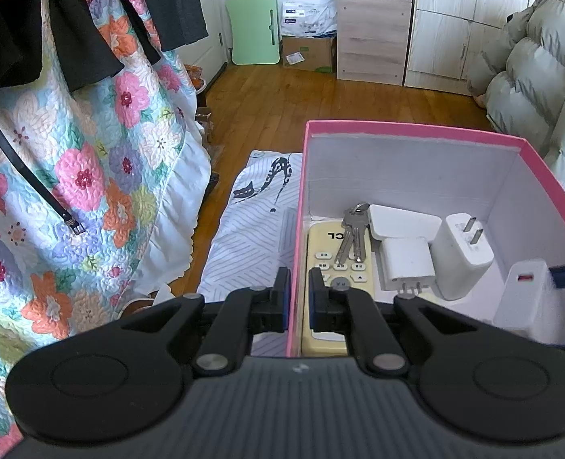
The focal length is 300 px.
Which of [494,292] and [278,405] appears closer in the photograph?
[278,405]

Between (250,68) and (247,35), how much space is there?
27.6cm

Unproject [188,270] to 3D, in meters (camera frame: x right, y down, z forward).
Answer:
(-0.340, 0.152, 1.048)

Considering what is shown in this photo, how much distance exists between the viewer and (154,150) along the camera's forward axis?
0.88 metres

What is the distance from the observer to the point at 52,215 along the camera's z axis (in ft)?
1.73

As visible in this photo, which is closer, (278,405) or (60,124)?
(278,405)

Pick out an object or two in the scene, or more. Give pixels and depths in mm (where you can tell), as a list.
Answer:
- cabinet (370, 32): 1501 mm
- green board (253, 26): 1856 mm
- puffy coat (550, 77)
- pink box (417, 130): 211 mm
- floral quilt (74, 182): 547 mm
- cream remote (319, 241): 257 mm

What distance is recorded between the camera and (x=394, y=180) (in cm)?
24.8

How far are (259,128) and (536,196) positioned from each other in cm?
146.4

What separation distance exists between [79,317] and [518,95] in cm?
144.6

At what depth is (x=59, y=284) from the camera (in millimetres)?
595

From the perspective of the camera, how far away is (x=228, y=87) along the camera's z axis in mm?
1871

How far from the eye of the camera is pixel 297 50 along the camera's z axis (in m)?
1.81

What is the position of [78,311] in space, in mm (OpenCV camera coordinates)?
(-545, 229, 647)

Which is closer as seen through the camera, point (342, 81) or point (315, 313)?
point (315, 313)

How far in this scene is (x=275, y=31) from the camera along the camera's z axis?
185.5 centimetres

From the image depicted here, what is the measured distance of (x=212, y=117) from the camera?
1628 mm

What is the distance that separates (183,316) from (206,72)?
2.12 metres
